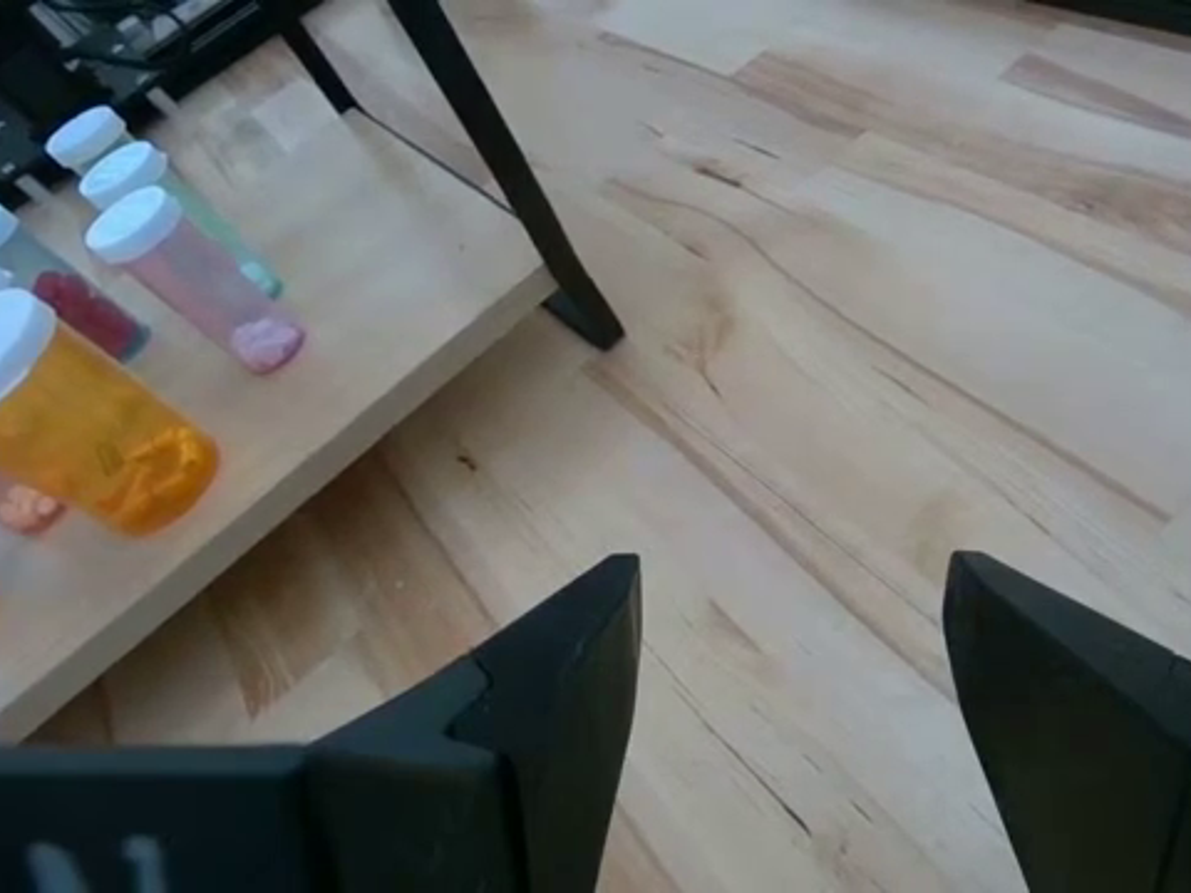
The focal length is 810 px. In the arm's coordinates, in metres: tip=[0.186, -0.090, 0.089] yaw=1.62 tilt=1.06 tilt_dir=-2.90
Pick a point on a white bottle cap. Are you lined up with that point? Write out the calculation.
White bottle cap: pixel (130, 226)
Where the gripper would land if lowered vertically: (905, 791)
Gap right in the picture: about -0.188 m
Gap up in the picture: about 0.144 m
Picture right, in the arm's axes = (cos(yaw), sin(yaw)) = (cos(1.62), sin(1.62)) = (-0.049, 0.999)
Picture up, in the arm's axes = (-sin(yaw), cos(yaw)) = (-0.999, -0.049)
Move = gap right * picture right + gap up * picture up = -0.188 * (-0.049, 0.999) + 0.144 * (-0.999, -0.049) = (-0.135, -0.195) m
New position = tip + move = (0.186, -0.090) + (-0.135, -0.195) = (0.051, -0.285) m
Distance to move = sqrt((-0.135)^2 + (-0.195)^2) = 0.237 m
Lined up (within 0.02 m)? 0.237 >= 0.02, so no
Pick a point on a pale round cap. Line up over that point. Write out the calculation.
Pale round cap: pixel (130, 169)
Where the gripper would land if lowered vertically: (905, 791)
Gap right in the picture: about -0.204 m
Gap up in the picture: about 0.178 m
Picture right, in the arm's axes = (cos(yaw), sin(yaw)) = (cos(1.62), sin(1.62)) = (-0.049, 0.999)
Picture up, in the arm's axes = (-sin(yaw), cos(yaw)) = (-0.999, -0.049)
Move = gap right * picture right + gap up * picture up = -0.204 * (-0.049, 0.999) + 0.178 * (-0.999, -0.049) = (-0.168, -0.213) m
New position = tip + move = (0.186, -0.090) + (-0.168, -0.213) = (0.018, -0.303) m
Distance to move = sqrt((-0.168)^2 + (-0.213)^2) = 0.271 m
Lined up already (within 0.02 m)? 0.271 >= 0.02, so no
